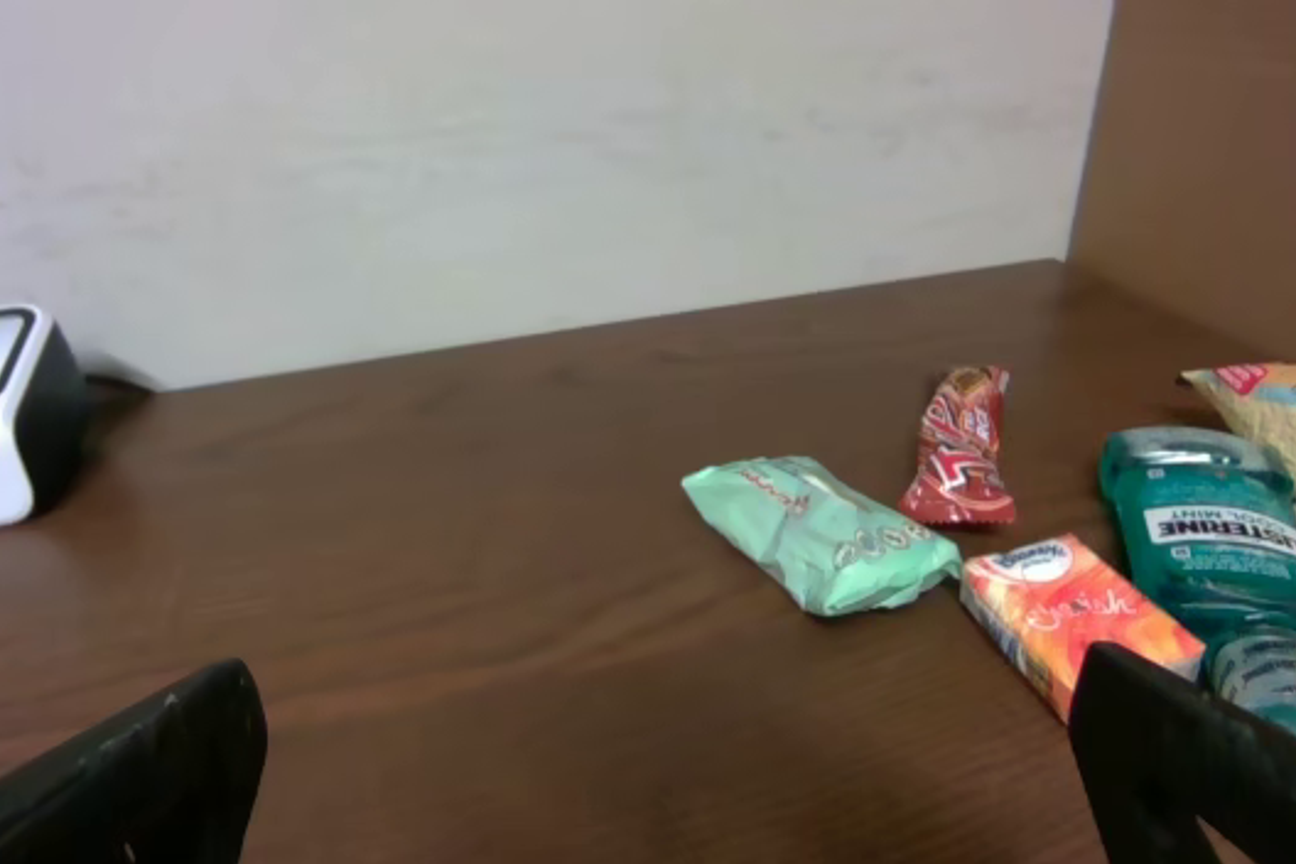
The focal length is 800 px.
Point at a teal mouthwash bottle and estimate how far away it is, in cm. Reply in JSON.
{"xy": [1196, 489], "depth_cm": 34.4}
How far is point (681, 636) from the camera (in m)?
0.33
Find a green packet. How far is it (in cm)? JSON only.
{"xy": [848, 553], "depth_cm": 32.5}
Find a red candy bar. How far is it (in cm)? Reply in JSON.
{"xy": [958, 494], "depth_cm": 37.1}
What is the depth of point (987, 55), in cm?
56.7
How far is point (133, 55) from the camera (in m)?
0.46
